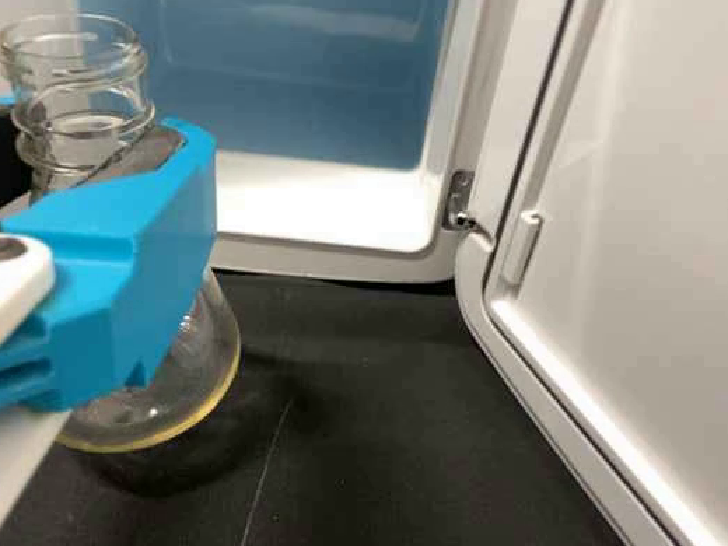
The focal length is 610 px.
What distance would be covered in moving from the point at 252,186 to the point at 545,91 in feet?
0.58

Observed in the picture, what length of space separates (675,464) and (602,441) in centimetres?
2.7

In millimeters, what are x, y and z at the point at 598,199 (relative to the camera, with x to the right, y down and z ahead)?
(84, -26, 221)

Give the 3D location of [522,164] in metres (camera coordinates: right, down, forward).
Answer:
(0.065, -0.044, 0.250)

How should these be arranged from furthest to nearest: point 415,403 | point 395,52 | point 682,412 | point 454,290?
point 395,52, point 454,290, point 415,403, point 682,412

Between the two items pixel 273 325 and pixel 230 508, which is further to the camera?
pixel 273 325

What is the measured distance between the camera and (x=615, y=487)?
0.743 feet

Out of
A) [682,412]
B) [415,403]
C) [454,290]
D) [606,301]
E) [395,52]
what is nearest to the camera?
[682,412]

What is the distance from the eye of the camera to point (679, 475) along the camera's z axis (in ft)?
0.68

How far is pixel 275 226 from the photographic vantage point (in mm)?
322

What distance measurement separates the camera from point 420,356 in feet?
0.97

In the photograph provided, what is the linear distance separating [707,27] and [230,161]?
263 millimetres

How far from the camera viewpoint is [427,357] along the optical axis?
0.30m

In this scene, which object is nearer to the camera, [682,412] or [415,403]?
[682,412]

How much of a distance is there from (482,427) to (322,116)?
0.823 feet

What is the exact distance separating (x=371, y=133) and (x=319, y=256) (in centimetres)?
12.9

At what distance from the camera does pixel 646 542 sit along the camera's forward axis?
217 millimetres

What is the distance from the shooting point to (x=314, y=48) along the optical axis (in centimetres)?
45.3

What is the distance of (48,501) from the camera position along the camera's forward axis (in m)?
0.22

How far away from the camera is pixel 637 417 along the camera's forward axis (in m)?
0.22

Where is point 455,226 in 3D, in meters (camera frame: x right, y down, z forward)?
(0.045, -0.023, 0.298)

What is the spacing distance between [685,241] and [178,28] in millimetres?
389

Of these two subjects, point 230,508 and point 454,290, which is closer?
point 230,508
